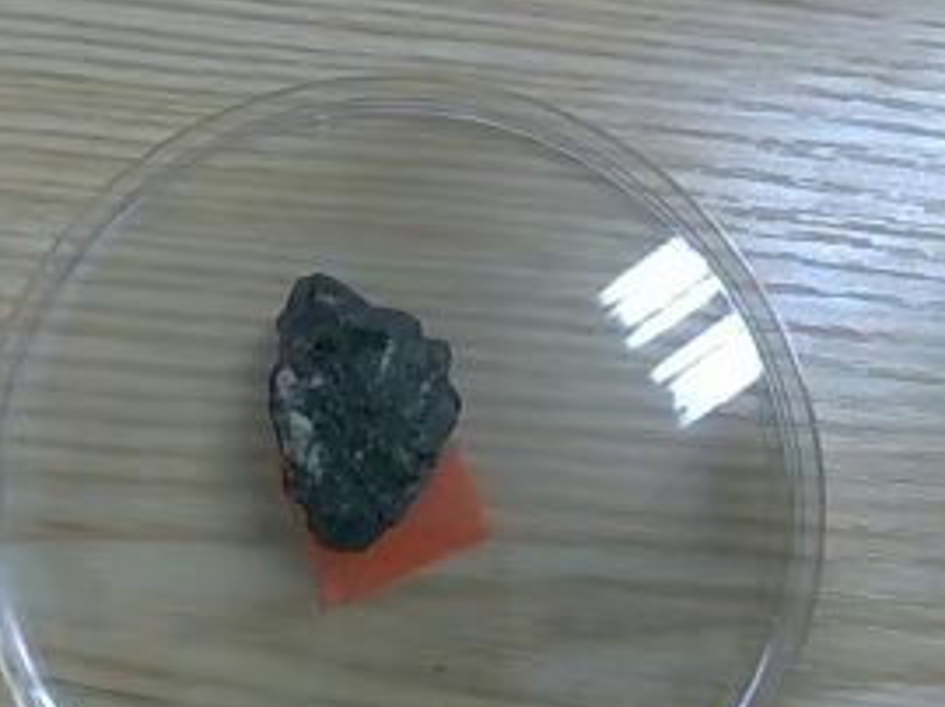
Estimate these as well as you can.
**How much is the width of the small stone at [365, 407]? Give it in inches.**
About 0.8 in, judging by the image.

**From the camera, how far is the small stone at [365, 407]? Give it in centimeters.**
It's roughly 14.5 cm from the lens.

